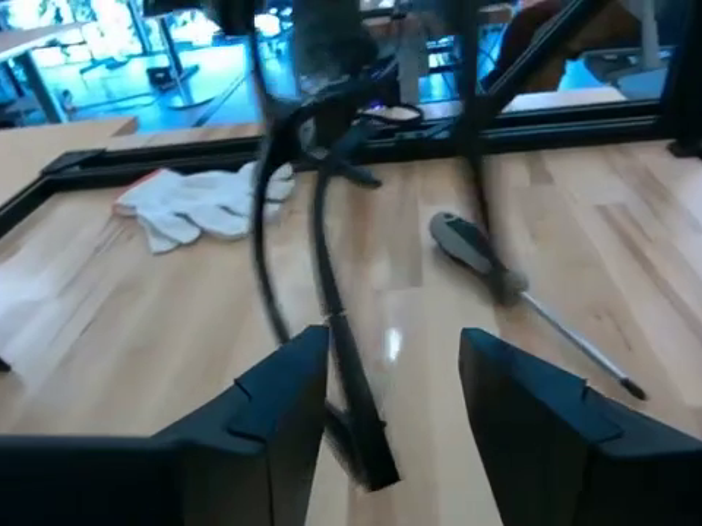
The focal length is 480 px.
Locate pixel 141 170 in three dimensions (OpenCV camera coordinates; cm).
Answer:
(-25.4, -11.2, 57.2)

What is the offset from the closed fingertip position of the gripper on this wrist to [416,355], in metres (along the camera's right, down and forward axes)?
(0.031, 0.039, 0.194)

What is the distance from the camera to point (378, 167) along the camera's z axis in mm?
533

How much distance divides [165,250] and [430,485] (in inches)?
12.71

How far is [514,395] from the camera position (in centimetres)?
7.7

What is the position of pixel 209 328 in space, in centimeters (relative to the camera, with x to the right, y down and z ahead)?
(-10.4, 4.8, 35.0)

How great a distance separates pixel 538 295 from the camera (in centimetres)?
33.3

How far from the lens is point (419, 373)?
0.291m

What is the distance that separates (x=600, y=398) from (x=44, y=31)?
13.207 ft

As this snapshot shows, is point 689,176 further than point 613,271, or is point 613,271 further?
point 689,176

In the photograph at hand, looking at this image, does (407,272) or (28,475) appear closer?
(28,475)

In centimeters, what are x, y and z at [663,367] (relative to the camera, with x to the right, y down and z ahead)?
(18.1, 6.1, 27.1)

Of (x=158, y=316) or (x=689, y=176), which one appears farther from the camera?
(x=689, y=176)

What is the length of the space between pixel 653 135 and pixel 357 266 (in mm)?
364

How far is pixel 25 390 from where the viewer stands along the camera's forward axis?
0.321 meters

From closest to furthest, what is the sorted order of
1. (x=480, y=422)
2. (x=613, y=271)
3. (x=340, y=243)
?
(x=480, y=422) < (x=613, y=271) < (x=340, y=243)

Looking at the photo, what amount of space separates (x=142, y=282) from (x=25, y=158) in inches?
19.42

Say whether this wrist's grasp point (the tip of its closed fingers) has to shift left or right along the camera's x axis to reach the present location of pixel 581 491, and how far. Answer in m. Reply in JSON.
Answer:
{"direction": "right", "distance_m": 0.019}

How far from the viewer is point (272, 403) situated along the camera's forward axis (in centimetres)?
6.9

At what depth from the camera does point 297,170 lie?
0.550 metres

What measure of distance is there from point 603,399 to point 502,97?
48.6 centimetres

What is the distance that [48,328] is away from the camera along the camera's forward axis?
0.374 metres

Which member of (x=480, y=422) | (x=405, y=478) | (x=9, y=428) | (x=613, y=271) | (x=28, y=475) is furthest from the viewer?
(x=613, y=271)

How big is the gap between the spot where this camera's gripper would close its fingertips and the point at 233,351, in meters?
0.240

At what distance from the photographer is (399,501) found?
0.229m

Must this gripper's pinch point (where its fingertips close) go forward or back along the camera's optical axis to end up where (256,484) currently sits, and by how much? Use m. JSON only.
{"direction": "back", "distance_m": 0.055}

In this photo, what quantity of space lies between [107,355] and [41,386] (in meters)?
0.045
